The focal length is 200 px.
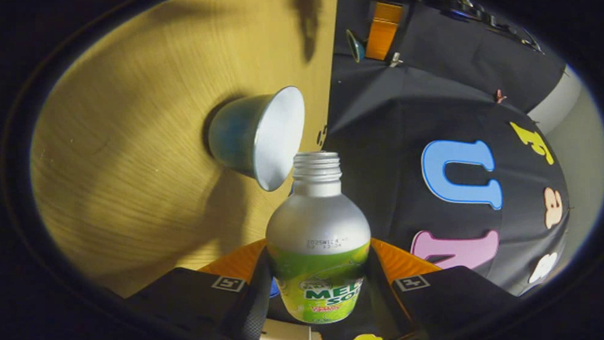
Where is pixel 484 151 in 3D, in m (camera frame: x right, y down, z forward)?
(0.604, -0.068, 0.425)

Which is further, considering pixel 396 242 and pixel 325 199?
pixel 396 242

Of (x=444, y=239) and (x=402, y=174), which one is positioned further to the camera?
(x=402, y=174)

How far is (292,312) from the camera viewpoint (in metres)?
0.121

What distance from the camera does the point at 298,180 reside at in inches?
4.18

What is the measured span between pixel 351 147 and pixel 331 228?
0.526 meters

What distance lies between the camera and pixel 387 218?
0.502 meters

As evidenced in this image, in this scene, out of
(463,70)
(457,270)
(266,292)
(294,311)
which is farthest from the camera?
(463,70)

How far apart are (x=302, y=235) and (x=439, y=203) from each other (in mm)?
553

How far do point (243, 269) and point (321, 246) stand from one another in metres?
0.050

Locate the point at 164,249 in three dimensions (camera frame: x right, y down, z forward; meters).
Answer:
(-0.084, 0.053, 0.085)

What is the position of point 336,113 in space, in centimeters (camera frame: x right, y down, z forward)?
(10.8, -20.3, 58.1)

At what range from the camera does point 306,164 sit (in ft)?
0.342

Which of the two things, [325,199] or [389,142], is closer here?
[325,199]

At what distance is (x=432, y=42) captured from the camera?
380 mm

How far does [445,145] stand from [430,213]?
0.246m

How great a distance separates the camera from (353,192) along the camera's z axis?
0.580 meters

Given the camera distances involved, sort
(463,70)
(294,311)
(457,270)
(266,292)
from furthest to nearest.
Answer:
(463,70), (294,311), (266,292), (457,270)

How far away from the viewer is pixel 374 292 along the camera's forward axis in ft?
0.266

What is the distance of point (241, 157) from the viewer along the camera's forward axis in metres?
0.096

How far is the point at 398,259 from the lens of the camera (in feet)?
0.315

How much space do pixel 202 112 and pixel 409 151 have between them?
563 millimetres
